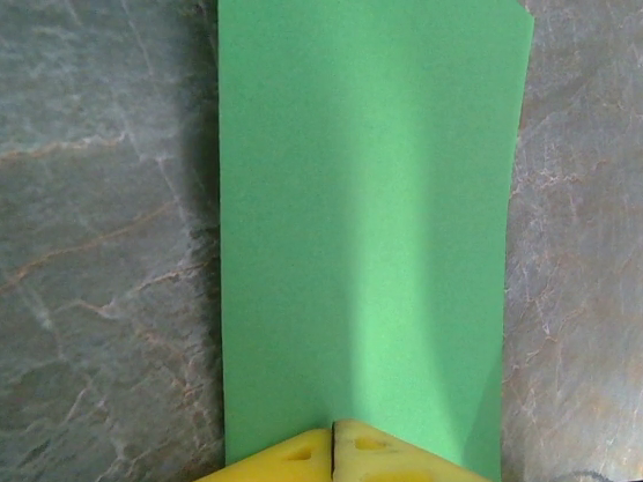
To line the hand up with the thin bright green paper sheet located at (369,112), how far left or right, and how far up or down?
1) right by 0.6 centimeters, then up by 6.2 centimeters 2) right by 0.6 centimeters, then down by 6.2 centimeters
1
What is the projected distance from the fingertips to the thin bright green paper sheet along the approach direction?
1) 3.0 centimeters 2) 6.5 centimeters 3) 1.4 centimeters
1
